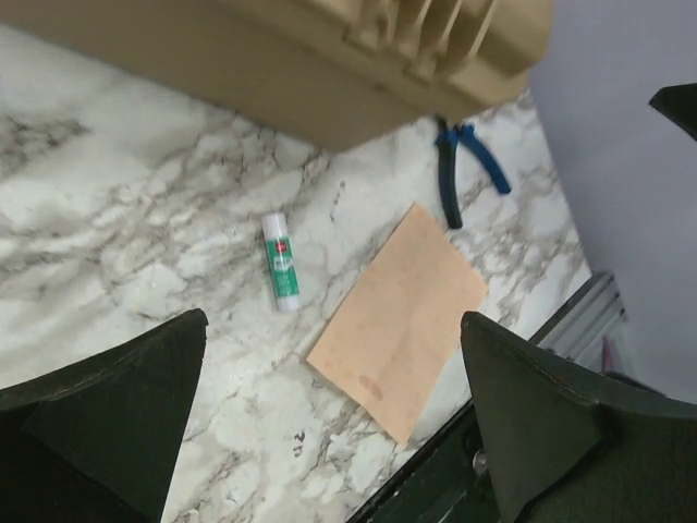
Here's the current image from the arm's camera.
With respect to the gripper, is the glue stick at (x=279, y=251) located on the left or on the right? left
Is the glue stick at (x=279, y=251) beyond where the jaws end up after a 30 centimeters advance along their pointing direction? no
